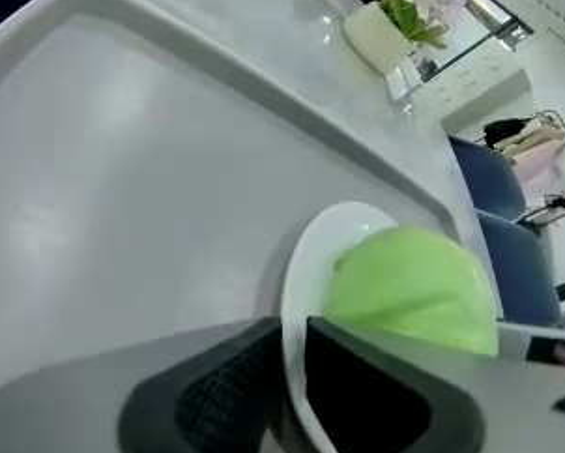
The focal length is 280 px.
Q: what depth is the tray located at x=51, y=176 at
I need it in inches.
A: 3.4
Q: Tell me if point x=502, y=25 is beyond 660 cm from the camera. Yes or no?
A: No
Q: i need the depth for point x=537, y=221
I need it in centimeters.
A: 240.7
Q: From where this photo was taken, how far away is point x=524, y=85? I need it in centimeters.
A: 271.1
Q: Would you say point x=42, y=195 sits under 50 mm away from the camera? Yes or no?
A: No
